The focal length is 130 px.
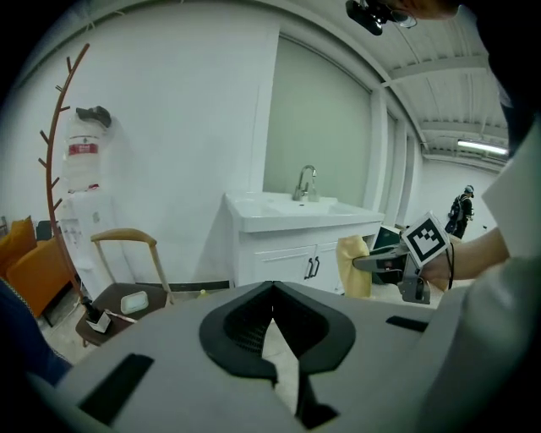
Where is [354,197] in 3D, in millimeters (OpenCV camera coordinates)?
(1118, -280, 1511)

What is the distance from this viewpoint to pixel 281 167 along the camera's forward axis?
1014 millimetres

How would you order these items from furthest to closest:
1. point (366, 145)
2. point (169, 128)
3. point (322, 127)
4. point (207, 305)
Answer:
point (366, 145) → point (322, 127) → point (169, 128) → point (207, 305)

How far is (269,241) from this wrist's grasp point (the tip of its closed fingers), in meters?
0.329

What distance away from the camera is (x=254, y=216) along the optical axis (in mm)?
354

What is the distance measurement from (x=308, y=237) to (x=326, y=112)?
1.365m

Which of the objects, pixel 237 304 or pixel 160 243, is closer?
pixel 237 304

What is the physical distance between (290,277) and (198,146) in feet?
2.926

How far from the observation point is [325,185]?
125.5 centimetres

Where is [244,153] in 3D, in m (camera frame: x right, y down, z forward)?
(-0.170, -0.424, 0.770)

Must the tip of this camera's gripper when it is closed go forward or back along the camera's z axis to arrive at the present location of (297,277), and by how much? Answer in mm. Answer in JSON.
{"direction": "forward", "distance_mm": 450}

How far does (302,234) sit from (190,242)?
0.756 m

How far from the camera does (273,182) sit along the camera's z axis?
1026 mm

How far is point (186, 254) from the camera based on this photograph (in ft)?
2.645

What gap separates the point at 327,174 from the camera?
1.228m

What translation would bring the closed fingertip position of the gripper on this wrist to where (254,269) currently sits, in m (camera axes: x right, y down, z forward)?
(-0.066, 0.134, 0.338)

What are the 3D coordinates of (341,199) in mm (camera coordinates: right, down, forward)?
(857, -233, 1411)

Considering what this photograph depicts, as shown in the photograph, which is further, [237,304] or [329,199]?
[329,199]

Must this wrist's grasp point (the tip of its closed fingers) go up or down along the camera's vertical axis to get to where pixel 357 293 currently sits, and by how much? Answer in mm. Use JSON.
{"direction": "down", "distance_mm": 121}

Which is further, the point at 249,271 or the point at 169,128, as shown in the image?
the point at 169,128

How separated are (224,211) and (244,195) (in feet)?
0.573

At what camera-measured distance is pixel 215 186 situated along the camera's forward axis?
76.3 centimetres

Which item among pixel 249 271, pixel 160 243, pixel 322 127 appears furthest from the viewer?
pixel 322 127

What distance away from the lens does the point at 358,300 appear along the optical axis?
0.215 ft

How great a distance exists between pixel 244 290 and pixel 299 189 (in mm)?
914

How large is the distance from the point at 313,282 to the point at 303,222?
395 millimetres

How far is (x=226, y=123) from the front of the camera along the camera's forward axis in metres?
0.674
